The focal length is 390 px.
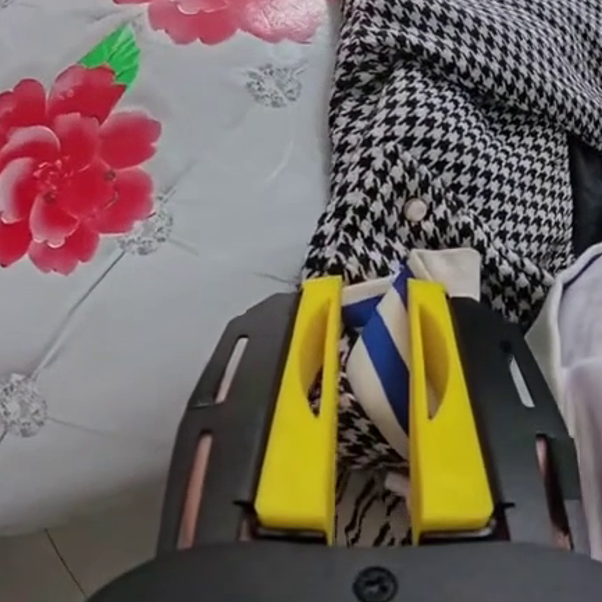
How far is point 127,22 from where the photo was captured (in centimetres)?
22.1

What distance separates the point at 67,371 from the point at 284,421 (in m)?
0.170

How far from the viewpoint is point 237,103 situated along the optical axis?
0.771 feet

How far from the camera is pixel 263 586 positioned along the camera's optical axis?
0.050m

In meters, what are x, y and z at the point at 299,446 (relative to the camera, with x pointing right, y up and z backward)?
(-0.001, -0.029, -0.075)

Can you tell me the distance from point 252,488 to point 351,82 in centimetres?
24.7

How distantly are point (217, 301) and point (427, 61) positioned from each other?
201mm

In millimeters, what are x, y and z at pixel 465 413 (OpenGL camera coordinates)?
(34, -24, -76)

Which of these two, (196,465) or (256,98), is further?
(256,98)

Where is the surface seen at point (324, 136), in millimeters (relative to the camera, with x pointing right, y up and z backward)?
(13, 107, -244)

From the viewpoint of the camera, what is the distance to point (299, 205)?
23.6 cm

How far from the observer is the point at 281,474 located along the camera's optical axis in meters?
0.071

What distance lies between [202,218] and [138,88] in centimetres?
10.0

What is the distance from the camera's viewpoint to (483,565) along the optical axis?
1.81 inches

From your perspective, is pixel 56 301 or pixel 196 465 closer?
pixel 196 465

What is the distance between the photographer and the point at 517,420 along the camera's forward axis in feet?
0.235

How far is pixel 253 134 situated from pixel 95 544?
10.30 inches

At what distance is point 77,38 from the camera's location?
0.210 meters

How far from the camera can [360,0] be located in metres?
0.221

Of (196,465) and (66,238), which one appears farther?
(66,238)

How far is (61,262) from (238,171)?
11.6 centimetres
